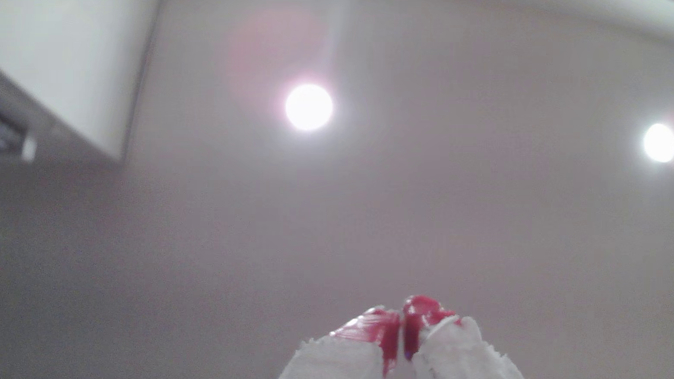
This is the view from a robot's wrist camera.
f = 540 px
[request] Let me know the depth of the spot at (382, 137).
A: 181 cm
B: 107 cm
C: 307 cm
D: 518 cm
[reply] A
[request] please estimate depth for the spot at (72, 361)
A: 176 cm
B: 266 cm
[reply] A
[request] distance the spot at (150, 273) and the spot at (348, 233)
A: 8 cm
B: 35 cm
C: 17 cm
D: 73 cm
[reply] D
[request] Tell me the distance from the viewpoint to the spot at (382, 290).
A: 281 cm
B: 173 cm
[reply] B
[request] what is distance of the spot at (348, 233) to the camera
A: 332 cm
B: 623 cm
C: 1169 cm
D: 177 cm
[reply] D
